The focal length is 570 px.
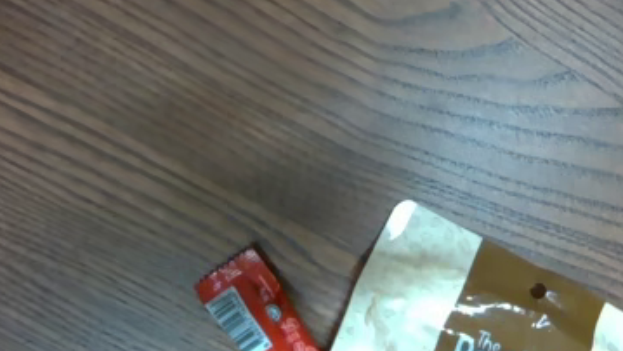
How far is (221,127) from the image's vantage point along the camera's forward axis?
0.258m

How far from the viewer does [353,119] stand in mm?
256

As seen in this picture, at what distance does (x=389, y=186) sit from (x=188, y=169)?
9.0 centimetres

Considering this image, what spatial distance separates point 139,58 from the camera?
257 millimetres

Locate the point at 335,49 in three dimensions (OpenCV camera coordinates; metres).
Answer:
(0.012, -0.056, 0.252)

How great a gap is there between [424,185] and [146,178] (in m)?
0.124

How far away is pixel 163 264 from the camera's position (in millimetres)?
266

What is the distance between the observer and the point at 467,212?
0.846ft

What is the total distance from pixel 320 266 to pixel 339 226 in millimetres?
21

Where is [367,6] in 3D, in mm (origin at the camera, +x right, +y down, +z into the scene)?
(25, -75, 250)

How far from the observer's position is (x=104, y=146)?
26.1 cm

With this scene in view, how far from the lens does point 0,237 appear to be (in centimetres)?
26.8

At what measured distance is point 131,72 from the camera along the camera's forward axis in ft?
0.844

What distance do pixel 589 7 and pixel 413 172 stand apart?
0.111 metres

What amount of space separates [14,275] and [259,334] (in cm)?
11.1

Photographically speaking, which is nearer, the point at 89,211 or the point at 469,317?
the point at 469,317

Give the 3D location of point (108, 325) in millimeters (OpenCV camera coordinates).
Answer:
(-91, 68, 270)

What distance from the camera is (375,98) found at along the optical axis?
0.254m

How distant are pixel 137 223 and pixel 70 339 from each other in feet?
0.205
